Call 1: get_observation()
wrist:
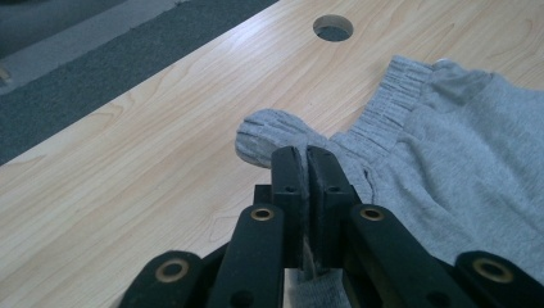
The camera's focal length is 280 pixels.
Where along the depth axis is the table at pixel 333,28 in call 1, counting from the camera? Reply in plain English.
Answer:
Measured from the camera, the table at pixel 333,28 in call 1 is 360 mm away.
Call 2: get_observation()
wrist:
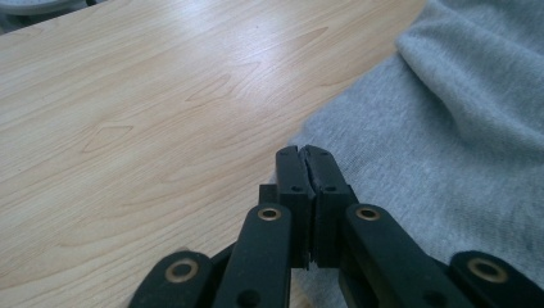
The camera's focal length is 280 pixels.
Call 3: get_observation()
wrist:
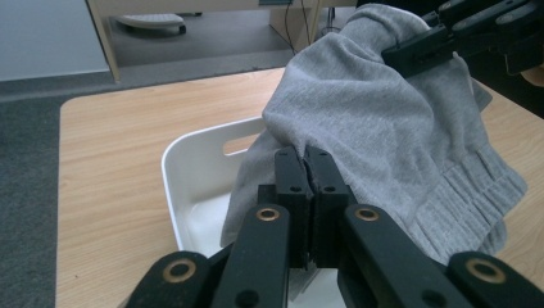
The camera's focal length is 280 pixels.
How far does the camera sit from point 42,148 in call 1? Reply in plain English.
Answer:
From where the picture was taken, point 42,148 in call 1 is about 266 mm away.
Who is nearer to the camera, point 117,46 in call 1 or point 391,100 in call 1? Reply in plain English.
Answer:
Of point 117,46 in call 1 and point 391,100 in call 1, the lower depth value goes to point 391,100 in call 1.
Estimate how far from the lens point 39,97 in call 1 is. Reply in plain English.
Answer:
Measured from the camera, point 39,97 in call 1 is 1048 mm away.
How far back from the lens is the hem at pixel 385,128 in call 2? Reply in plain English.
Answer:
Looking through the camera, the hem at pixel 385,128 in call 2 is about 159 mm away.
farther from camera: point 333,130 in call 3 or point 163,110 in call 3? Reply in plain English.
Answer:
Of the two, point 333,130 in call 3 and point 163,110 in call 3, the farther is point 163,110 in call 3.
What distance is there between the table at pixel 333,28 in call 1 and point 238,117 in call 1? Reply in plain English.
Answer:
The table at pixel 333,28 in call 1 and point 238,117 in call 1 sit about 186 mm from each other.
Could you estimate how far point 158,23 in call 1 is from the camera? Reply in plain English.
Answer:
Measured from the camera, point 158,23 in call 1 is 1230 mm away.
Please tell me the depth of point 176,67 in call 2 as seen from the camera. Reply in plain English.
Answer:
Point 176,67 in call 2 lies at roughly 208 mm from the camera.
